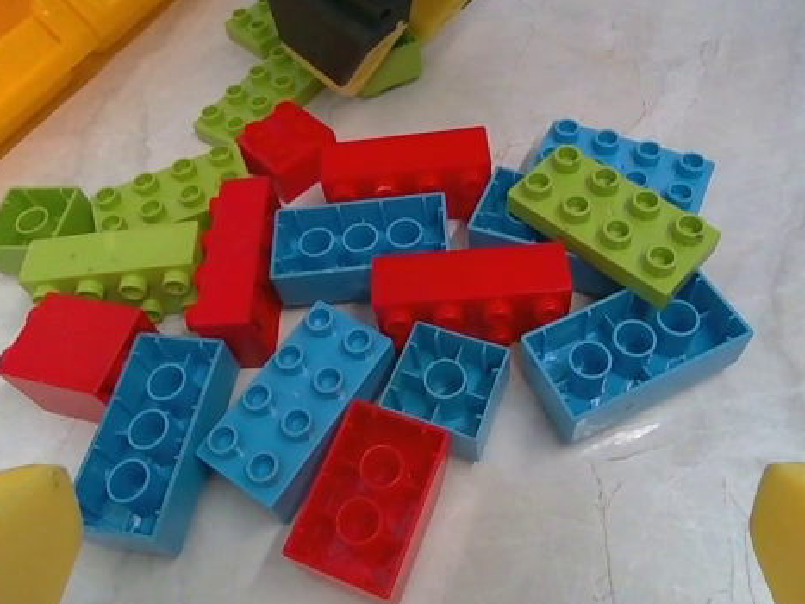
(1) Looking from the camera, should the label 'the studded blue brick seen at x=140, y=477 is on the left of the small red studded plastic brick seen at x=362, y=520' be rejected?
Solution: no
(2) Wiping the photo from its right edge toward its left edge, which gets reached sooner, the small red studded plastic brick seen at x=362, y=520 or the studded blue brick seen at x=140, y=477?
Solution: the small red studded plastic brick
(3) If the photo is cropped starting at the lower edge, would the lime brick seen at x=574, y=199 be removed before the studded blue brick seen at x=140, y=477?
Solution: no
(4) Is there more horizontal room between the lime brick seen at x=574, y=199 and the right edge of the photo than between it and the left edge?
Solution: no
